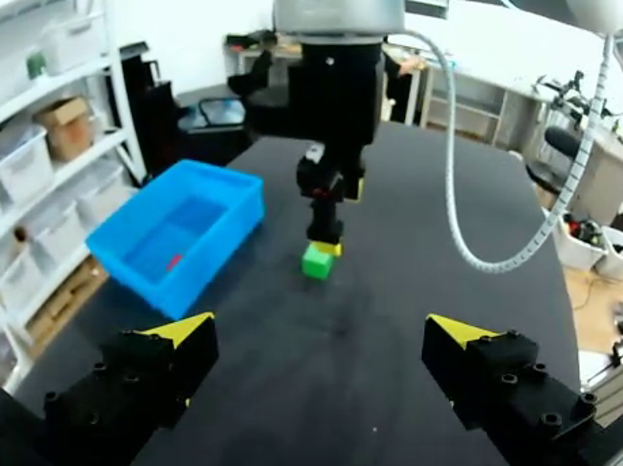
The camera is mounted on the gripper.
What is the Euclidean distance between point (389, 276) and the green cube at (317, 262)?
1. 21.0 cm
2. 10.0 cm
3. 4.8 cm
2
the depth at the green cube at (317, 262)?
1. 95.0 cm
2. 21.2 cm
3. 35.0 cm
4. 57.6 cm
3
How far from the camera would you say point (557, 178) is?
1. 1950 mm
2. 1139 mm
2
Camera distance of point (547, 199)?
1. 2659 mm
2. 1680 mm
2
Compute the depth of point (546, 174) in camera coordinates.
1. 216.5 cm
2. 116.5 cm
2
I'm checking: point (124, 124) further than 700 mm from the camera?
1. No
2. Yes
2
